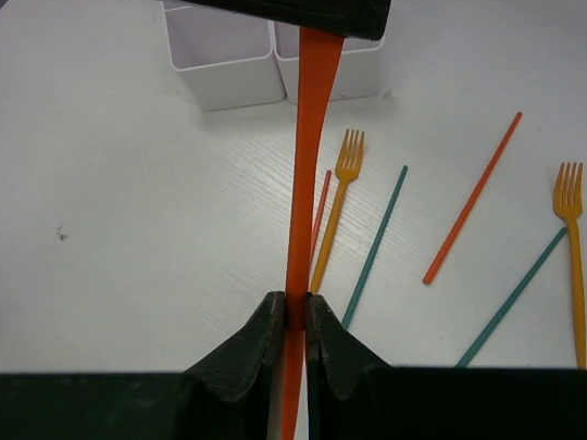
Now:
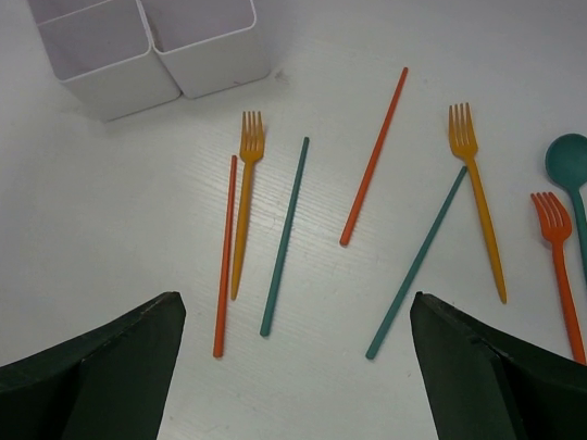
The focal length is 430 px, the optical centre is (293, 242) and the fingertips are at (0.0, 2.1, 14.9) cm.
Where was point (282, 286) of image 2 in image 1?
[358, 311]
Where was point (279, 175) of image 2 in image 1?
[372, 199]
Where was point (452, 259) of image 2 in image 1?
[535, 320]
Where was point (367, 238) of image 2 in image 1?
[451, 281]
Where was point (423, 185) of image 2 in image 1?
[518, 238]
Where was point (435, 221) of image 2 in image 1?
[524, 277]
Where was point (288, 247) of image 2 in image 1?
[369, 274]
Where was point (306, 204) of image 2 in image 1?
[393, 234]
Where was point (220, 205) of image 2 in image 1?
[307, 218]
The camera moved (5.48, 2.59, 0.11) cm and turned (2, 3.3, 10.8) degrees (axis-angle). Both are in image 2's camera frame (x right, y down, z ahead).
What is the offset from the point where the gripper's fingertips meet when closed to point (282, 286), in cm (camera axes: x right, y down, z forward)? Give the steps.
Match in image 1: (358, 311)
Lens distortion: small
With the camera's turn undone = (358, 311) rotated by (-2, -3.3, -10.8) degrees = (346, 315)
Shift in x = 346 − 282 = 64 px
Pixels from centre = 346 − 293 = 53 px
Depth = (focal length × move right − pixels from centre × move ahead) ÷ shift = (430 × 5.48 − 53 × 0.11) ÷ 64 = (2356.4 − 5.83) ÷ 64 = 2350.57 ÷ 64 = 36.7 cm
Right of the camera = (x − centre x) × depth ÷ focal length = (282 − 293) × 36.7 ÷ 430 = -0.9 cm
Down from the camera = (y − centre y) × depth ÷ focal length = (286 − 242) × 36.7 ÷ 430 = 3.8 cm
From the fingertips = (right, down, depth) − fingertips = (-0.9, 3.8, 36.7) − (0.0, 2.1, 14.9) = (-0.9, 1.7, 21.8) cm
Between the fingers? no
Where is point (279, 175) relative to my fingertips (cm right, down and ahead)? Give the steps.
Match in image 1: (372, 199)
Lens distortion: small
With the camera's turn undone = (372, 199) rotated by (-2, -3.3, -10.8) degrees = (339, 203)
Shift in x = 339 − 279 = 60 px
Pixels from centre = 339 − 293 = 46 px
Depth = (focal length × move right − pixels from centre × move ahead) ÷ shift = (430 × 5.48 − 46 × 0.11) ÷ 60 = (2356.4 − 5.06) ÷ 60 = 2351.34 ÷ 60 = 39.2 cm
Right of the camera = (x − centre x) × depth ÷ focal length = (279 − 293) × 39.2 ÷ 430 = -1.3 cm
Down from the camera = (y − centre y) × depth ÷ focal length = (175 − 242) × 39.2 ÷ 430 = -6.1 cm
From the fingertips = (right, down, depth) − fingertips = (-1.3, -6.1, 39.2) − (0.0, 2.1, 14.9) = (-1.3, -8.2, 24.3) cm
Between the fingers? no
